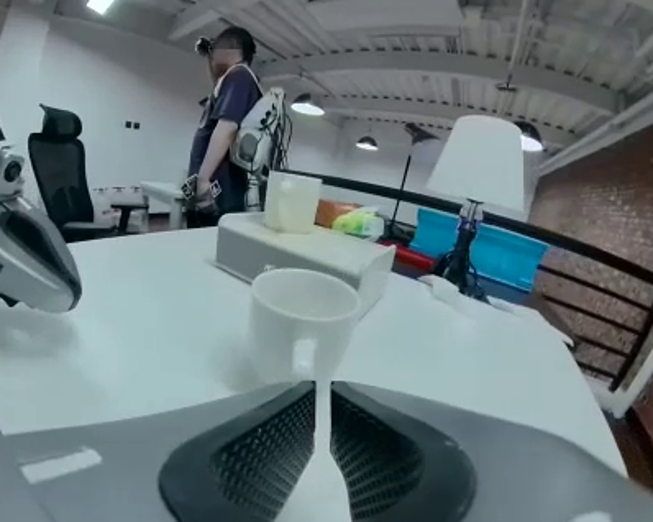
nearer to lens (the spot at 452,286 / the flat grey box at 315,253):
the flat grey box at 315,253
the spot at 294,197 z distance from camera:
0.356 metres
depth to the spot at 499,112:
3.647 metres
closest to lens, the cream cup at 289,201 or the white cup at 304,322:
the white cup
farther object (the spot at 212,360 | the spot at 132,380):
the spot at 212,360
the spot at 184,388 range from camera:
0.160 metres
